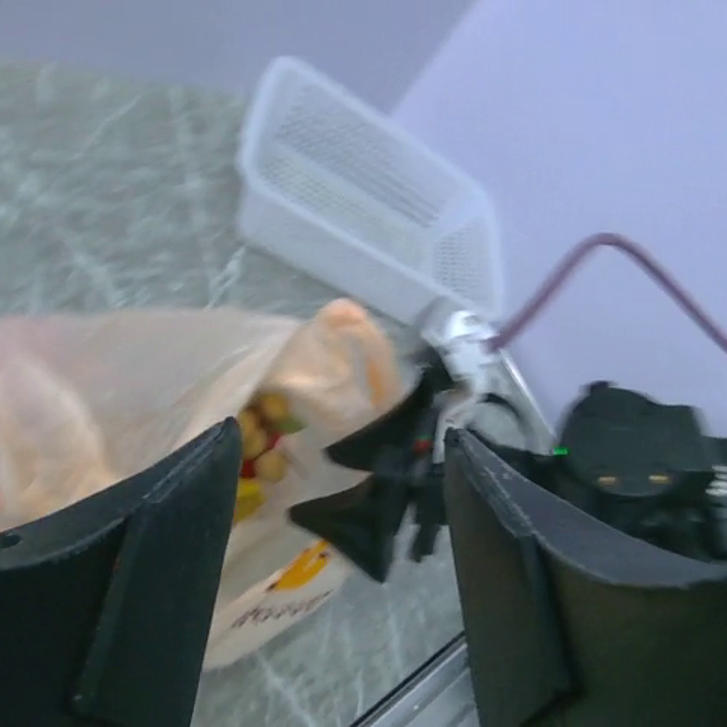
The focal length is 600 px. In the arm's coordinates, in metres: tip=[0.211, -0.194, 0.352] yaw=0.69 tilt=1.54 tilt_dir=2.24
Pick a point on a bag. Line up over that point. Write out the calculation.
Bag: pixel (38, 412)
Where the gripper would land: (52, 661)
Offset right in the picture ≈ -0.064 m
Offset up in the picture ≈ 0.089 m
Picture right, in the arm's axes = (cos(yaw), sin(yaw)) = (cos(0.69), sin(0.69)) = (0.771, 0.637)
Picture up, in the arm's axes = (-sin(yaw), cos(yaw)) = (-0.637, 0.771)
Move = offset right × picture right + offset up × picture up = -0.064 × (0.771, 0.637) + 0.089 × (-0.637, 0.771) = (-0.106, 0.028) m
Goal = tip + move = (0.211, -0.194) + (-0.106, 0.028) = (0.105, -0.166) m
Length of the move = √((-0.106)² + 0.028²) = 0.110 m
Lined up before moving (within 0.02 m)? 0.110 ≥ 0.02, so no
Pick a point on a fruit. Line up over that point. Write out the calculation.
Fruit: pixel (270, 465)
Where the gripper would land: (52, 661)
Offset right in the picture ≈ 0.093 m
Offset up in the picture ≈ 0.130 m
Picture right, in the arm's axes = (cos(yaw), sin(yaw)) = (cos(0.69), sin(0.69)) = (0.771, 0.637)
Picture up, in the arm's axes = (-sin(yaw), cos(yaw)) = (-0.637, 0.771)
Move = offset right × picture right + offset up × picture up = 0.093 × (0.771, 0.637) + 0.130 × (-0.637, 0.771) = (-0.011, 0.159) m
Goal = tip + move = (0.211, -0.194) + (-0.011, 0.159) = (0.200, -0.035) m
Length of the move = √((-0.011)² + 0.159²) = 0.159 m
Lined up before moving (within 0.02 m)? 0.159 ≥ 0.02, so no
